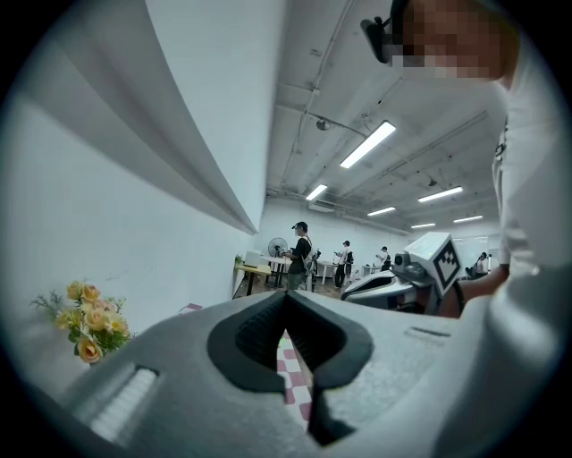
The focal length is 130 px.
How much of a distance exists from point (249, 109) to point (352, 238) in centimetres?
577.2

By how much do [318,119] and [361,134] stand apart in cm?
71.6

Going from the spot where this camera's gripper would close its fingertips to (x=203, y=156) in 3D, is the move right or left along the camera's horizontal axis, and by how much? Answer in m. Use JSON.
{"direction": "left", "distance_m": 0.307}

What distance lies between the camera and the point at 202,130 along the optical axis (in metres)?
0.297

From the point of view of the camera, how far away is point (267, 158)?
265.1cm

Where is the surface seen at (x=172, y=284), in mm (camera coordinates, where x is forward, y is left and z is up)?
(496, 534, -268)

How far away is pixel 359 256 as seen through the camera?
5.379 meters

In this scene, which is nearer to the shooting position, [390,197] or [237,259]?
[237,259]

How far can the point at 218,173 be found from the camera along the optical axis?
54.3 cm

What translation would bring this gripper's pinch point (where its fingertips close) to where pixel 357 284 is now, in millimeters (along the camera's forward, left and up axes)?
(88, -110, -42)

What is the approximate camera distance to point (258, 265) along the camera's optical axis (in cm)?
226.4

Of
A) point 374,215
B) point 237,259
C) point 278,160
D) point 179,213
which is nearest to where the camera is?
point 179,213

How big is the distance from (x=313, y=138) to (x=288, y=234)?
343.0cm

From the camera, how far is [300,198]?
199.54 inches

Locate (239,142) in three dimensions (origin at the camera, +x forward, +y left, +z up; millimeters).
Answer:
(649, 256, 465)

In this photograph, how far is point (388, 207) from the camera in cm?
397.7

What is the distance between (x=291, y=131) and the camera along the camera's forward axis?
2164 mm

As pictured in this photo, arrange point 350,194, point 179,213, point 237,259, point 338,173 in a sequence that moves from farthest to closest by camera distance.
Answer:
point 350,194
point 338,173
point 237,259
point 179,213

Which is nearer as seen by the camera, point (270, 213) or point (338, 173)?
point (338, 173)

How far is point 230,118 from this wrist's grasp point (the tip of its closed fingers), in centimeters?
63.6

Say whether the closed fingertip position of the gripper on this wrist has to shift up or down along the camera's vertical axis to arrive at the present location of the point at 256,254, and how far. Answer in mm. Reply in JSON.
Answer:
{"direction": "down", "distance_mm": 416}

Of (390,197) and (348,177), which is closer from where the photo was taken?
(348,177)

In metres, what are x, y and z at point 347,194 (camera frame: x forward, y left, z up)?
(4.545, -2.217, 1.178)

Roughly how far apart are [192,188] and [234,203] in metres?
0.476

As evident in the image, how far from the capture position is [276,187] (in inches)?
182.09

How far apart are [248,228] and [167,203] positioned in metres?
2.639

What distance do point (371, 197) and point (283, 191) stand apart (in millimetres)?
3491
